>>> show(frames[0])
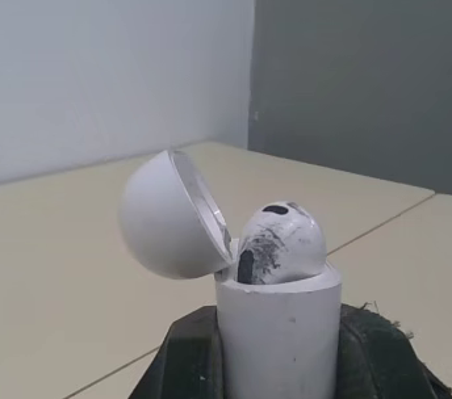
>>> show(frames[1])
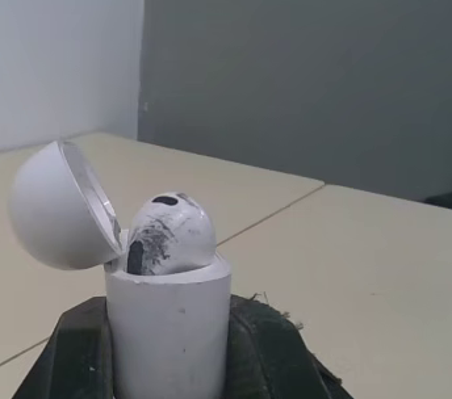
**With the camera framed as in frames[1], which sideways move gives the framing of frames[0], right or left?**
Left.

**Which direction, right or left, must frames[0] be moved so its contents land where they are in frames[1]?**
Left.

